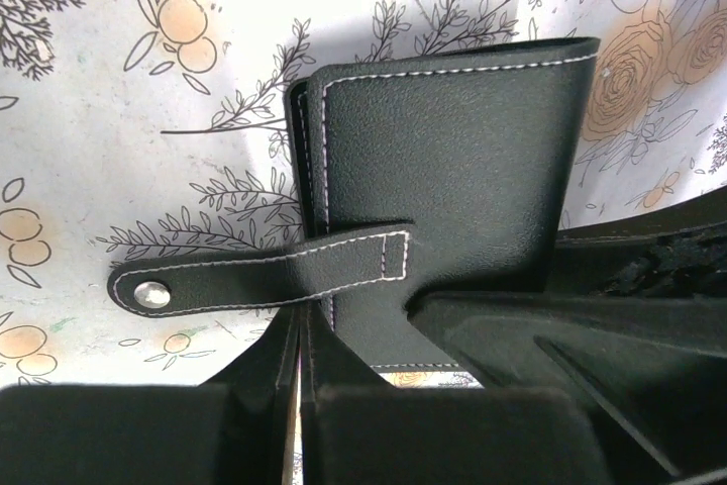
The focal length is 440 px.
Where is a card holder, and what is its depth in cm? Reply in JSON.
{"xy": [434, 138], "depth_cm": 10.8}
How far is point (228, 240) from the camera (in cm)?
12.7
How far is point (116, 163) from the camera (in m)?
0.103
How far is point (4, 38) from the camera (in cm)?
8.3
